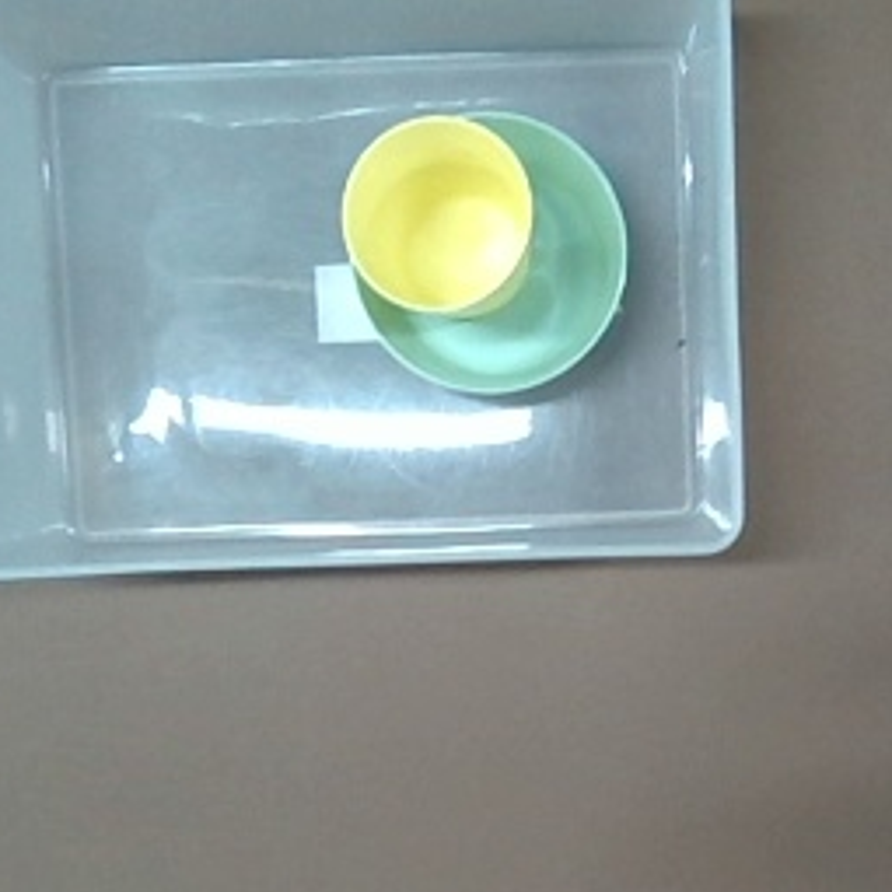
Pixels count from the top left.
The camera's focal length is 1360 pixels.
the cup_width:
0.074 meters
